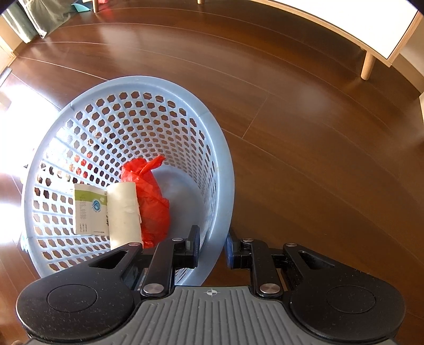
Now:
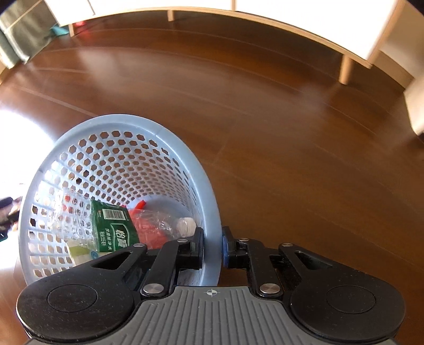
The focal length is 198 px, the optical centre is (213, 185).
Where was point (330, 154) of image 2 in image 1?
[350, 142]
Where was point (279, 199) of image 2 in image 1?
[302, 177]
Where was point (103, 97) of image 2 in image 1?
[126, 68]
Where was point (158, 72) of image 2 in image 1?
[184, 48]
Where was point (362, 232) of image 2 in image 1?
[376, 220]
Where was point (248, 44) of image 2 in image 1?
[273, 32]
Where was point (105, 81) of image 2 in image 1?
[127, 53]
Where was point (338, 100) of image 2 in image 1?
[358, 94]
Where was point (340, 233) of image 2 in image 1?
[357, 217]
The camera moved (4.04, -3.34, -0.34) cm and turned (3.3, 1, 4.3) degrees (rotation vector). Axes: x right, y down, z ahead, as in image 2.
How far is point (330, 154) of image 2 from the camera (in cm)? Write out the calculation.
Same point in image 1: (350, 142)
Lens distortion: too large to triangulate
Depth by eye ≈ 39.4 cm
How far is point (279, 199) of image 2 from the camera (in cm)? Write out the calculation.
Same point in image 1: (302, 177)
Lens distortion: too large to triangulate
Depth by eye ≈ 36.9 cm
